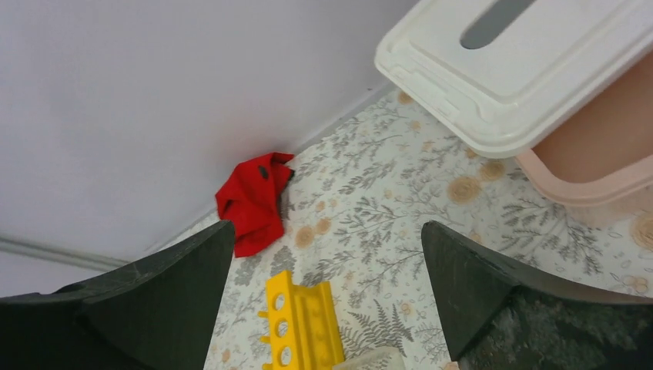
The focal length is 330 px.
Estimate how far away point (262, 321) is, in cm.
53.4
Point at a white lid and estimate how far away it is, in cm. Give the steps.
Location: (502, 90)
Opposite edges: (390, 79), (614, 79)
Apparent span = 614 − 390 = 224 px
True span ≈ 18.3 cm
Distance from the camera = focal length × true span / apparent span = 330 × 18.3 / 224 = 27.0 cm
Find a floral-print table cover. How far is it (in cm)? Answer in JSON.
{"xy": [390, 175], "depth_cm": 49.8}
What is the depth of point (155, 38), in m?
0.465
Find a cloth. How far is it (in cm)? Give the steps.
Location: (248, 194)
Opposite edges: (243, 256), (258, 157)
Apparent span = √((258 − 243)² + (256 − 157)²) = 100 px
True span ≈ 18.2 cm
Distance from the camera = focal length × true span / apparent span = 330 × 18.2 / 100 = 60.1 cm
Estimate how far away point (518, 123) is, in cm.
24.2
